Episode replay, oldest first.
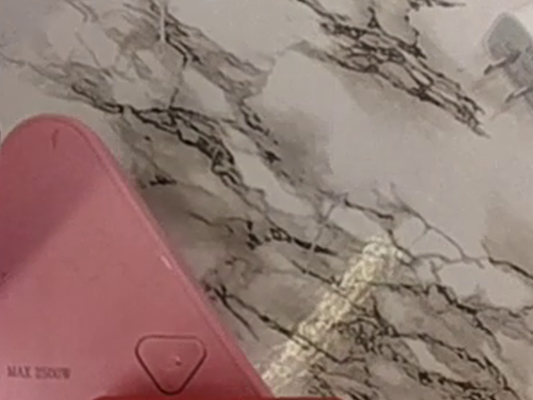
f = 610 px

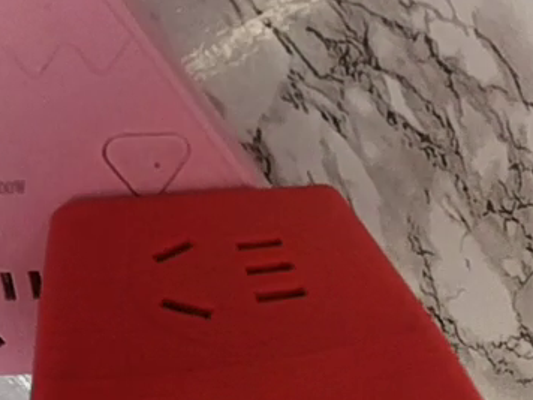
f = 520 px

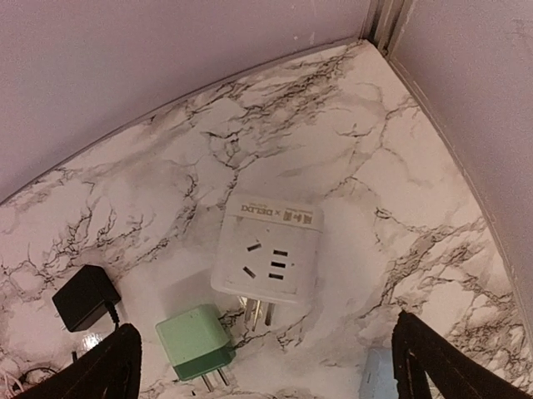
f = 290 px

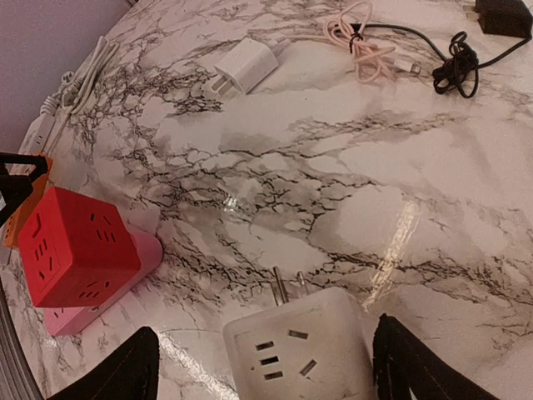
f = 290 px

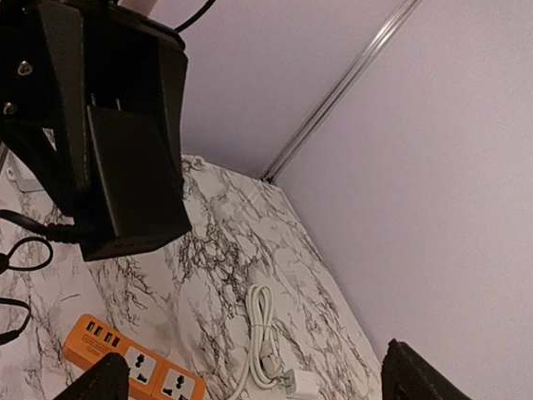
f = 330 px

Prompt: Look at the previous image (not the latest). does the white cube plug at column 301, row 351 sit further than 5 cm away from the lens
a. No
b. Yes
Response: b

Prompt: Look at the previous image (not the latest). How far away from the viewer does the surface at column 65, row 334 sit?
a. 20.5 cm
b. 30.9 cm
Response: a

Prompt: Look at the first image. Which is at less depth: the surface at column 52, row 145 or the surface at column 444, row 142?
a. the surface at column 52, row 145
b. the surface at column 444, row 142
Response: a

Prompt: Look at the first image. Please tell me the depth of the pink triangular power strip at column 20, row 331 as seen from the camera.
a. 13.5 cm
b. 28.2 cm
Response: a

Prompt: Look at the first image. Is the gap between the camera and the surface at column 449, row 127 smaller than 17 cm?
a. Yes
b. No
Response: b

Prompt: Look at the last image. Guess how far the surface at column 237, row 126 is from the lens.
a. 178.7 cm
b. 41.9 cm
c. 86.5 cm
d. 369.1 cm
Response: c

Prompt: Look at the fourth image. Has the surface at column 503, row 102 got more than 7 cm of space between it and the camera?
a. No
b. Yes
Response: b

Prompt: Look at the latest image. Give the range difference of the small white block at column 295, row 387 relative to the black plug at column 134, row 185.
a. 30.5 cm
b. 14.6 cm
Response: a

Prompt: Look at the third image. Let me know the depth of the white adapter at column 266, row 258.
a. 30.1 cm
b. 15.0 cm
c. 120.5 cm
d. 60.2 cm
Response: b

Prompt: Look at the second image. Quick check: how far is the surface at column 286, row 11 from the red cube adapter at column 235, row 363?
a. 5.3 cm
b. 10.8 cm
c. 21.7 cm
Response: b

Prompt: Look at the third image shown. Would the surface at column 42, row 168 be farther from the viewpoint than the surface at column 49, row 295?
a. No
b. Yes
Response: b

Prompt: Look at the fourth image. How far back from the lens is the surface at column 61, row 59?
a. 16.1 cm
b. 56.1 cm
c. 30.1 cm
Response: b

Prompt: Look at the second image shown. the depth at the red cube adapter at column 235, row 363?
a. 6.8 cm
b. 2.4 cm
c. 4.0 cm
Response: a

